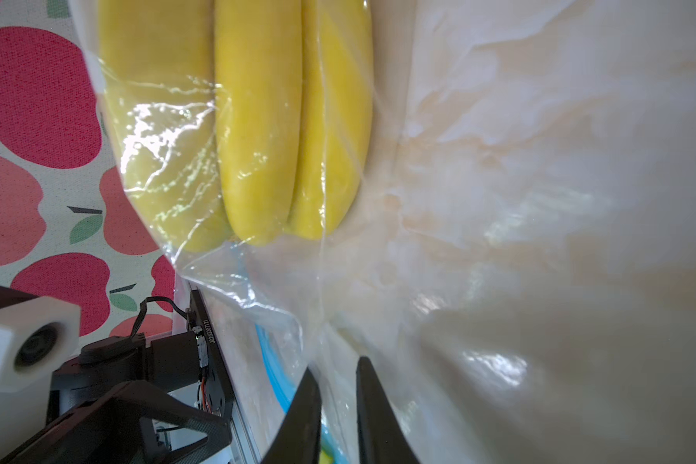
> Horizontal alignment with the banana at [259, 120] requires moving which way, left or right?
left
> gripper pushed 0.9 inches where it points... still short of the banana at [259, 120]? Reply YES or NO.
YES
